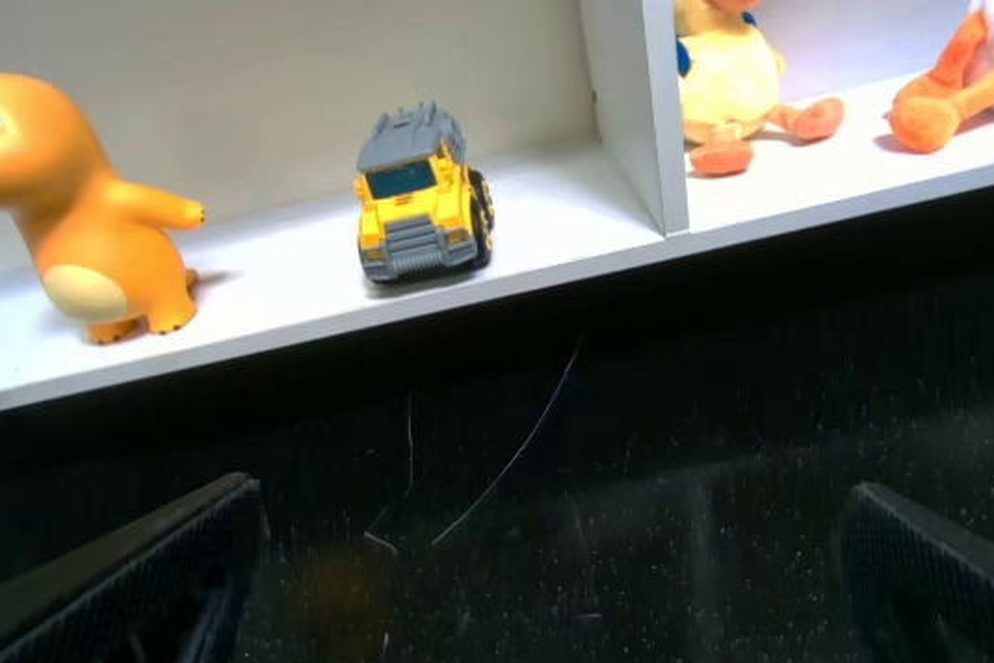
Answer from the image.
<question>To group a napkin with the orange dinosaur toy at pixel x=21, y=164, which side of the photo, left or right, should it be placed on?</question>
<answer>Left</answer>
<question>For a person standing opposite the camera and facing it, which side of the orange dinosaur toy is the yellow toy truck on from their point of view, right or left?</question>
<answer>Left</answer>
